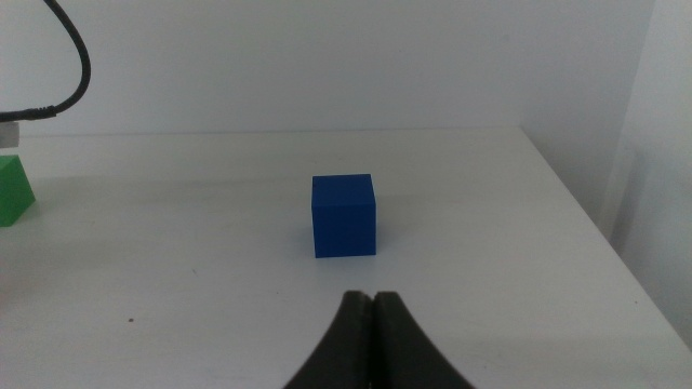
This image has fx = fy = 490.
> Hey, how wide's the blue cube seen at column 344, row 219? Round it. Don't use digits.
Two inches.
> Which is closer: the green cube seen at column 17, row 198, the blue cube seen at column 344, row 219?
The blue cube.
